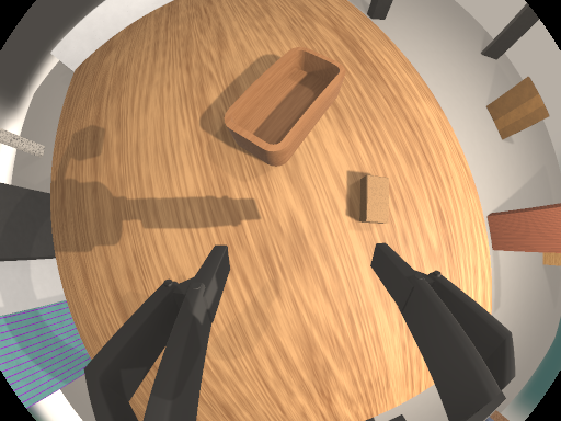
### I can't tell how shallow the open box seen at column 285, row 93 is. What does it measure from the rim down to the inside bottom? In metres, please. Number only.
0.042

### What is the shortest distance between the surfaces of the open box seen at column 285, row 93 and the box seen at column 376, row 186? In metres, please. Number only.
0.089

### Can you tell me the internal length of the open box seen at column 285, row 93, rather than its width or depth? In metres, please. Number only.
0.148

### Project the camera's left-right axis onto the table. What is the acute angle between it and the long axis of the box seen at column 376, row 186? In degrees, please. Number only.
85

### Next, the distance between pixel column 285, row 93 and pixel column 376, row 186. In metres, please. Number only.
0.176

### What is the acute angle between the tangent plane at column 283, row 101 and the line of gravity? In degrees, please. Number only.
90

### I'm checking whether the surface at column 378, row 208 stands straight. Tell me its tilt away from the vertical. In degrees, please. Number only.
90

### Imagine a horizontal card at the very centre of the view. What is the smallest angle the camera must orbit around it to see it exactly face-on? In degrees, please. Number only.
6

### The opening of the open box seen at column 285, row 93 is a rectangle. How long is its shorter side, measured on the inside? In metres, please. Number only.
0.068

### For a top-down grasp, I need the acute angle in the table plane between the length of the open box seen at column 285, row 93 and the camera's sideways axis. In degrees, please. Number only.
55

